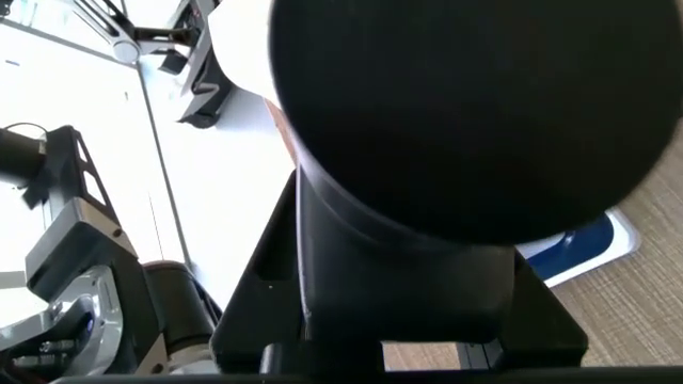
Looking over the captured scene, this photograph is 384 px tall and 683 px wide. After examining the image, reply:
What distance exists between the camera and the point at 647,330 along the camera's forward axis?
17.4cm

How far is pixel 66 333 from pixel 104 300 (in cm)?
7.6

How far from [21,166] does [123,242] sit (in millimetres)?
218

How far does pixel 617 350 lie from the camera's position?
0.180 meters

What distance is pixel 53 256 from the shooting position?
465 mm

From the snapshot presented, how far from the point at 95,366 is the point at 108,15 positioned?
57.39 inches

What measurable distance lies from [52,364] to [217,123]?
4.874ft

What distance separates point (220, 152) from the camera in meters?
1.720

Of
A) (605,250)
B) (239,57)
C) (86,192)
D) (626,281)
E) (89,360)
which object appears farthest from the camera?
(86,192)

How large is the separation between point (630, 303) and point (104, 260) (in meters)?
0.530

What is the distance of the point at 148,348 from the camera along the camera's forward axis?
38.7cm

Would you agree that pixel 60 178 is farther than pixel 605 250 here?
Yes

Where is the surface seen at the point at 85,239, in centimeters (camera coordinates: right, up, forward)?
(-33.7, -6.4, 46.3)

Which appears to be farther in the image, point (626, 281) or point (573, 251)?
point (626, 281)

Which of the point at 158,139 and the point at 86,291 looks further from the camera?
the point at 158,139

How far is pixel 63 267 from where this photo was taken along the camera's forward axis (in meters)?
0.468

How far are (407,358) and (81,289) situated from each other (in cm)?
40.8

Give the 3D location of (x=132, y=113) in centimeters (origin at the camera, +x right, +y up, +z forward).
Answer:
(-133.5, 50.7, 225.4)

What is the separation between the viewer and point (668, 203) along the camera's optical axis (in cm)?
17.4

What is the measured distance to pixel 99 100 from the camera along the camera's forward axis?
215.3cm

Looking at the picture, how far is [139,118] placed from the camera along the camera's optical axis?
2261mm

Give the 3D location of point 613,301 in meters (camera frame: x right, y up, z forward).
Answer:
(0.146, -0.059, 0.183)

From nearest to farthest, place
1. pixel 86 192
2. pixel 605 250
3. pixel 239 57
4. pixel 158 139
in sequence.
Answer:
1. pixel 605 250
2. pixel 239 57
3. pixel 86 192
4. pixel 158 139
